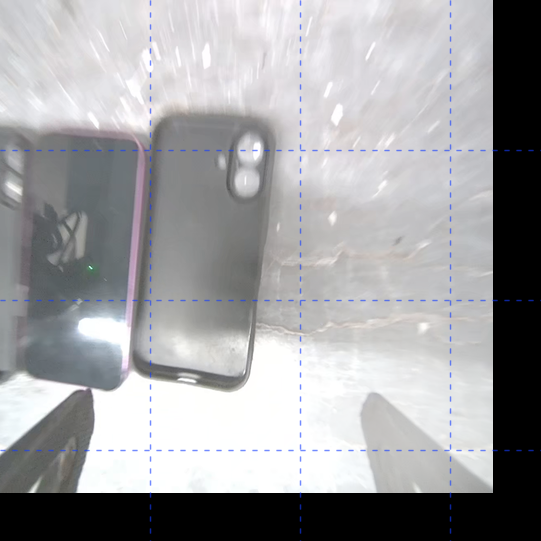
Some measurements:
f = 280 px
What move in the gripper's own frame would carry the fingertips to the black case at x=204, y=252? 0.5 in left, 0.4 in up and 3.4 in forward.
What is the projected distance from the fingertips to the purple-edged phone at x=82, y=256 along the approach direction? ~3.6 in.
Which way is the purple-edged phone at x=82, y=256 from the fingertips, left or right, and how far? 3.5 in left.
